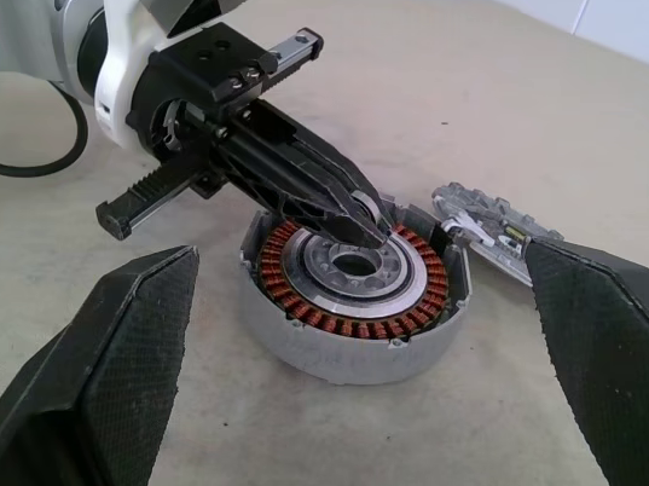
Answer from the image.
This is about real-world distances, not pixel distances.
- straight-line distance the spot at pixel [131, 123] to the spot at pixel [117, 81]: 16mm.
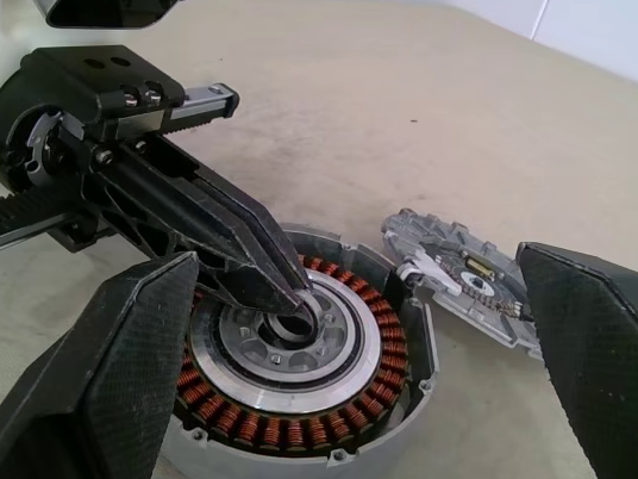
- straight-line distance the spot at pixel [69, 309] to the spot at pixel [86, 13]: 111mm.
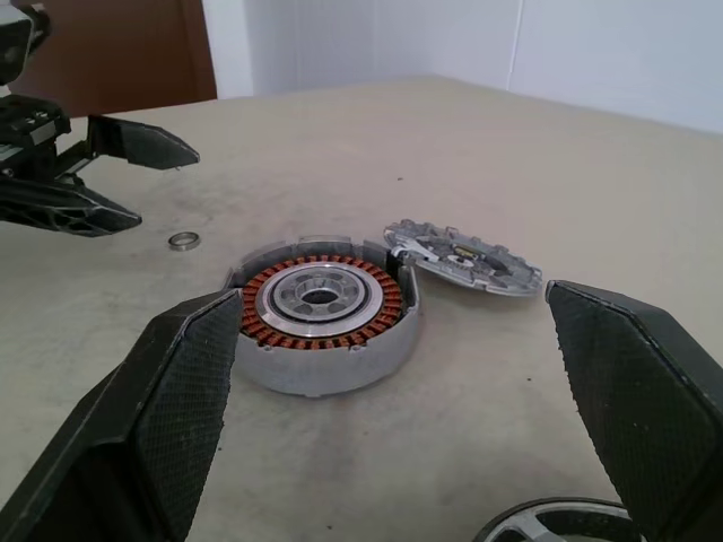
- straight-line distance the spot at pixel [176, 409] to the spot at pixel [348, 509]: 92mm.
